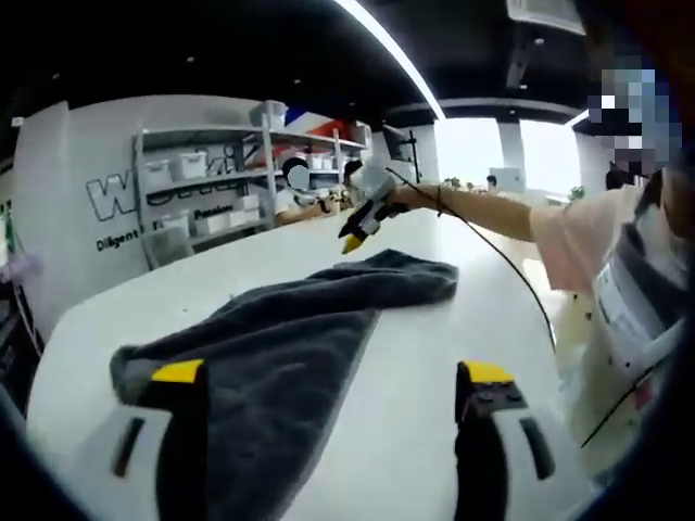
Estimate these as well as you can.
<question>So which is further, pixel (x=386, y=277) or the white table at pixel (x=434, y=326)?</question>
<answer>pixel (x=386, y=277)</answer>
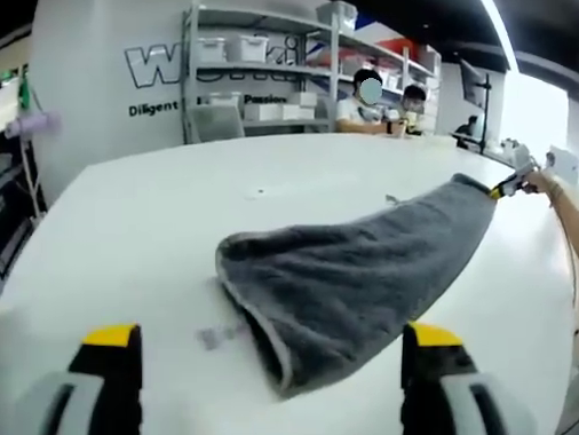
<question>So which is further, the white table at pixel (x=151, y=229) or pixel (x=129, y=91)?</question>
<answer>pixel (x=129, y=91)</answer>
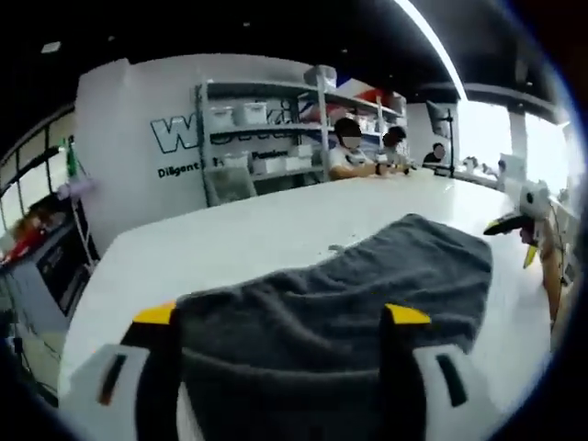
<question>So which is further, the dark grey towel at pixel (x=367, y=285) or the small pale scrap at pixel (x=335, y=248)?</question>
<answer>the small pale scrap</answer>
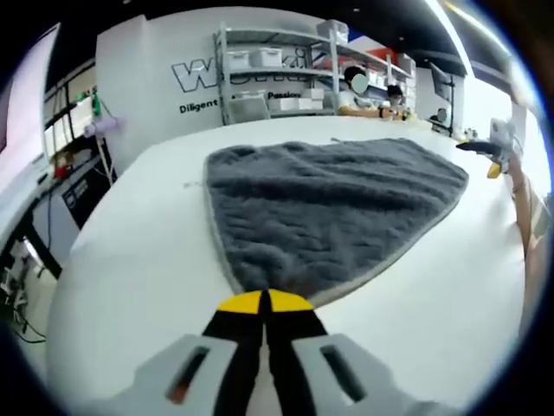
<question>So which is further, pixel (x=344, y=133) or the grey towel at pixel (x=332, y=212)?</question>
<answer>pixel (x=344, y=133)</answer>
